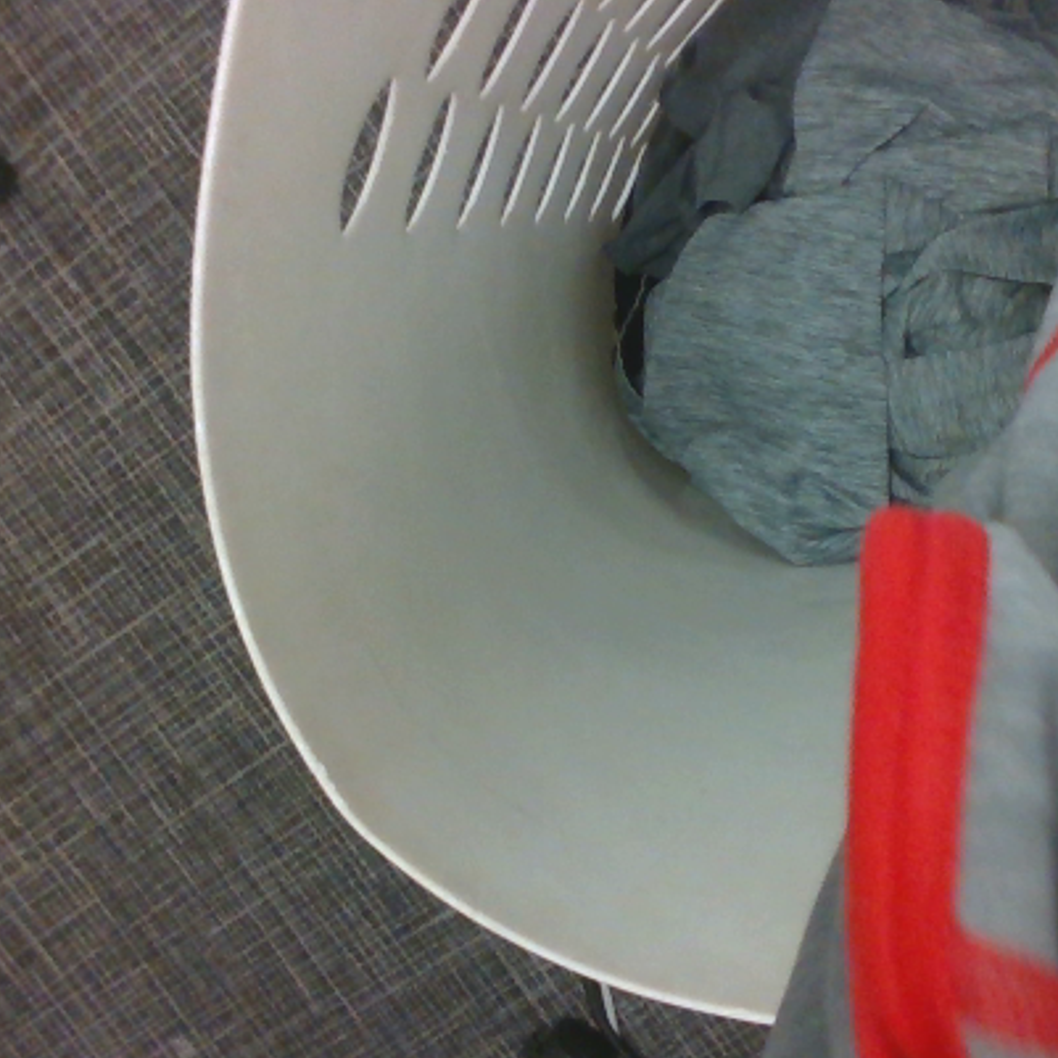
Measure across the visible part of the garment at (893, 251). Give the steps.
Actual size ≈ 28.5 cm
Endpoints: (734, 513), (1022, 40)
Apparent size = √((1022 - 734)² + (513 - 40)²) = 554 px
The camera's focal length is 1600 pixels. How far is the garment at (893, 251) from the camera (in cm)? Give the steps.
Distance from the camera = focal length × actual size / apparent size = 1600 × 28.5 / 554 = 82.3 cm
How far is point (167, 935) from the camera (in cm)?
113.2
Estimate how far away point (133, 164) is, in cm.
103.4
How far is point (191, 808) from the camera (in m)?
1.116
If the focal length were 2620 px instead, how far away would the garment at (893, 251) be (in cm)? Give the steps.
Distance from the camera = focal length × actual size / apparent size = 2620 × 28.5 / 554 = 134.8 cm
